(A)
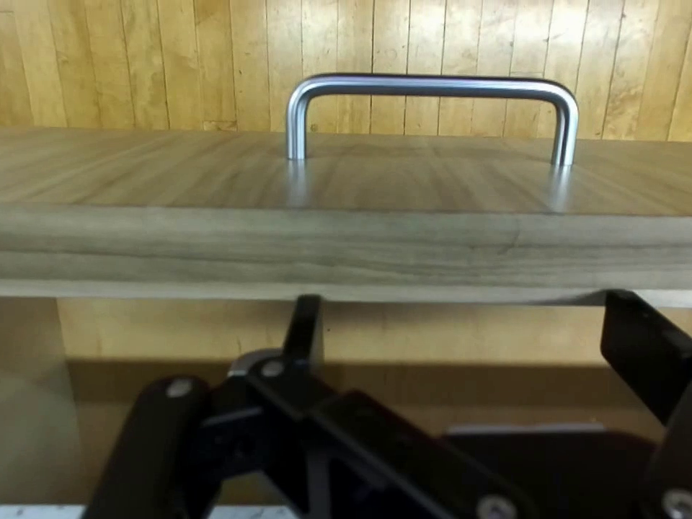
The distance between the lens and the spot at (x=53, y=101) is 35.0 inches.
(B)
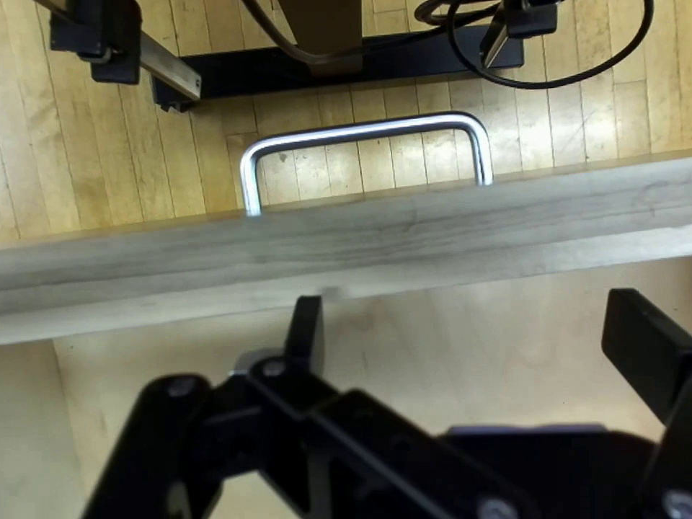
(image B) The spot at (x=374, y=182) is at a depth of 36.9 inches.
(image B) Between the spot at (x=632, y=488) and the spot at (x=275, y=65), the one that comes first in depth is the spot at (x=632, y=488).
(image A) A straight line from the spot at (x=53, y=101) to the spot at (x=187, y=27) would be 10.2 inches long.
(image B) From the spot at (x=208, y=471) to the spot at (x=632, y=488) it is 3.1 inches.
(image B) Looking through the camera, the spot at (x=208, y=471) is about 4.3 inches away.
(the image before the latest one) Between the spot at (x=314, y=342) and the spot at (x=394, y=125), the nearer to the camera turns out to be the spot at (x=314, y=342).
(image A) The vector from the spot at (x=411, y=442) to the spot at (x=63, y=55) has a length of 38.4 inches.
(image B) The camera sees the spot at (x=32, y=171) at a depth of 37.7 inches.
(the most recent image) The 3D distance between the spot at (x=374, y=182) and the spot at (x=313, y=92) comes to 7.5 inches.
